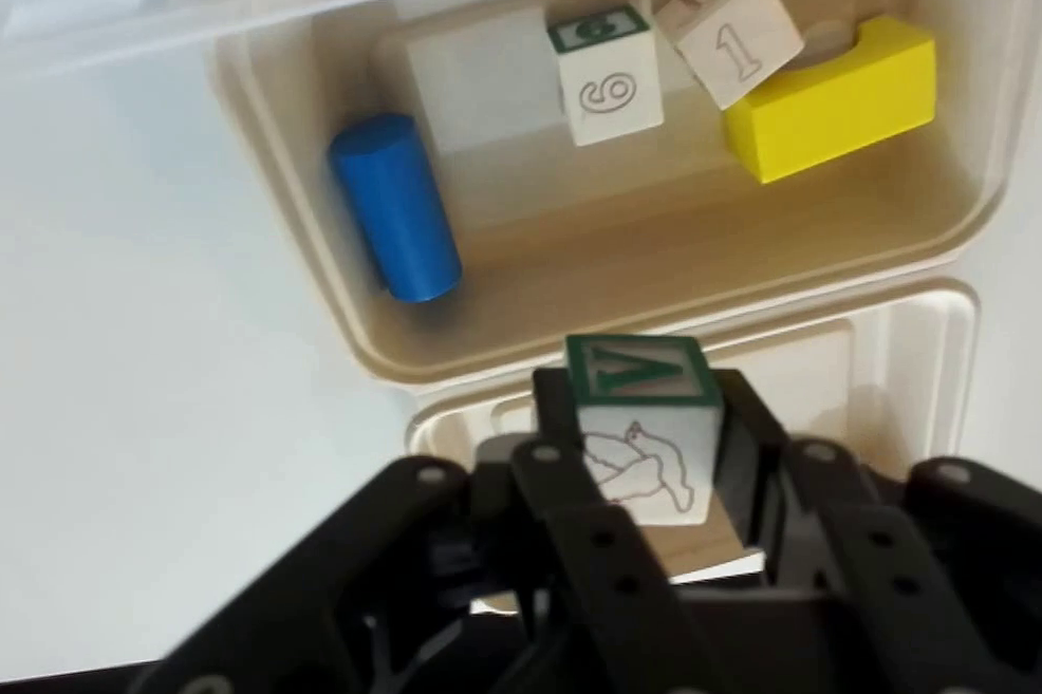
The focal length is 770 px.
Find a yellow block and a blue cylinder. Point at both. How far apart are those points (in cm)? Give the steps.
Yellow block: pixel (823, 109), depth ≈ 23.3 cm
Blue cylinder: pixel (377, 156), depth ≈ 24.0 cm
Difference in the image plane ≈ 13.6 cm
Depth difference = 24.0 - 23.3 = 0.7 cm
Straight-line distance = √(difference in the image plane² + depth difference²) = √(13.6² + 0.7²) = 13.6 cm
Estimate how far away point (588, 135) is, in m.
0.24
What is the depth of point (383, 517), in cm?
11.0
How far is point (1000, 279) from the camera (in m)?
0.34
